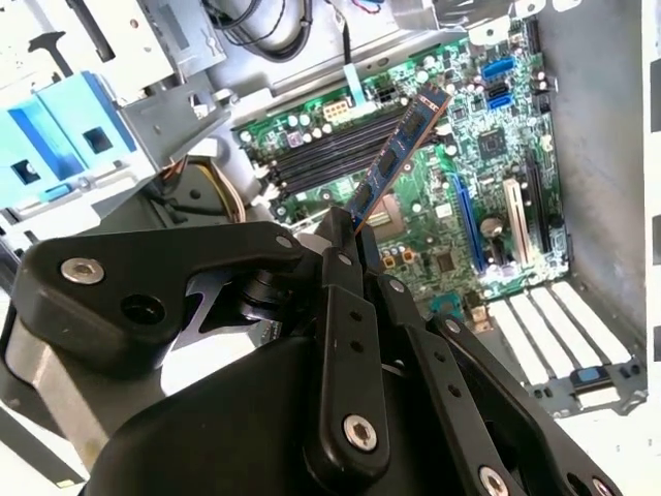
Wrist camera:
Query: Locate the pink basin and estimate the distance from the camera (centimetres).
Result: no pink basin in this image
Query: Based on this photo, what's the distance between the spot at (439,454) and the spot at (614,34) in centimetres?
Result: 25.8 cm
